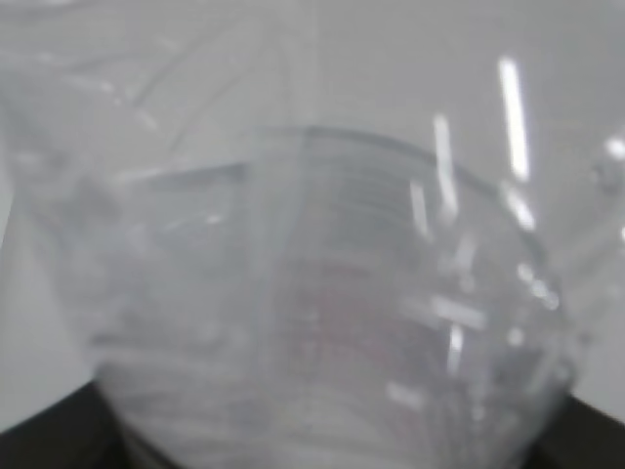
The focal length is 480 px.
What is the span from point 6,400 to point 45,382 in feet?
0.12

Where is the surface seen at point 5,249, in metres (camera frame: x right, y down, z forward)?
(-0.284, 0.030, 0.444)

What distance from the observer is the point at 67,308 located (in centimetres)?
42.6

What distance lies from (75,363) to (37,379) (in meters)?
0.03

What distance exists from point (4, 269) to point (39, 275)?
1.33 inches

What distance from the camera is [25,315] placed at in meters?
0.43

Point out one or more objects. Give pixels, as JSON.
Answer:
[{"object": "bottle", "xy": [312, 294]}]

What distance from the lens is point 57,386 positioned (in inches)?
16.17

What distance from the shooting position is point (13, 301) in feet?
1.42

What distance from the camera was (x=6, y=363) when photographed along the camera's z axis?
418mm

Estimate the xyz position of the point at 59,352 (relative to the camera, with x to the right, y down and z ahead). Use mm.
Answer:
(-222, 117, 420)

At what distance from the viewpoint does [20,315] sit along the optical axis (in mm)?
430

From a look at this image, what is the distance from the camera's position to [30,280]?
1.439 feet

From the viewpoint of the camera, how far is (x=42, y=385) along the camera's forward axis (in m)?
0.41
